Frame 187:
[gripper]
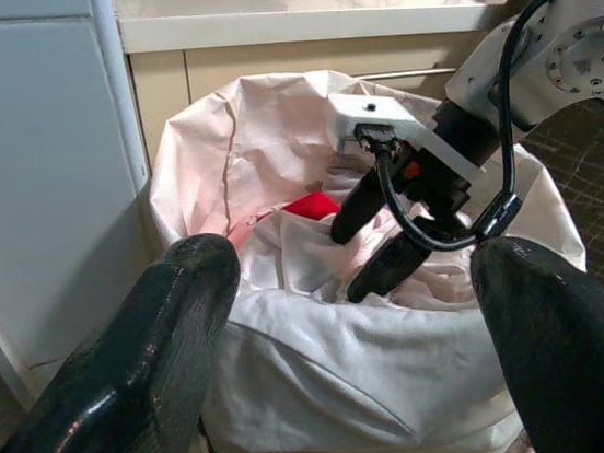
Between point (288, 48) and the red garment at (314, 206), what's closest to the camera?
the red garment at (314, 206)
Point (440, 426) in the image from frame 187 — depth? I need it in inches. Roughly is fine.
10 inches
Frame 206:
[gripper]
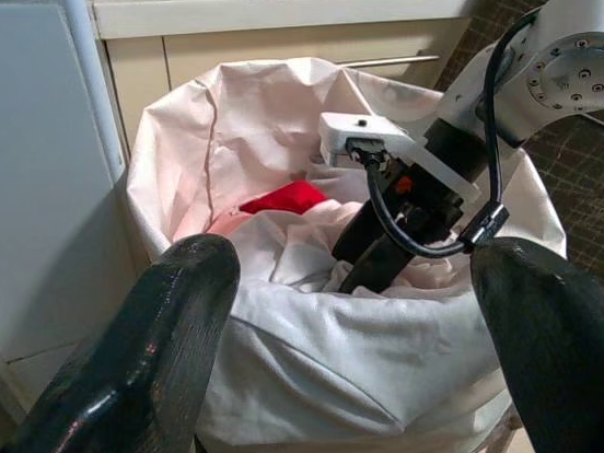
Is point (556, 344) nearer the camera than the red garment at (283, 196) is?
yep
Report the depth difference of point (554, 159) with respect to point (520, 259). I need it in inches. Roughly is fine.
16 inches
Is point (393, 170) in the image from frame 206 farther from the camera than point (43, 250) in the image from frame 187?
nope
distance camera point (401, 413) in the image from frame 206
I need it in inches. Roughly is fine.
10 inches
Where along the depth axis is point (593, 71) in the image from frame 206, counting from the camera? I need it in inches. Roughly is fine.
9 inches
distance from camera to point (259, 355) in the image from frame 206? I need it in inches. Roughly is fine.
9 inches
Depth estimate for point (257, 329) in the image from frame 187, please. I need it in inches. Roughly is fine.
9 inches
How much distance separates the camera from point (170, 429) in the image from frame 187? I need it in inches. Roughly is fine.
3 inches
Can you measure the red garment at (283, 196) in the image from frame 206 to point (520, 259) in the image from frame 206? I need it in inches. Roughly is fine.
16 inches
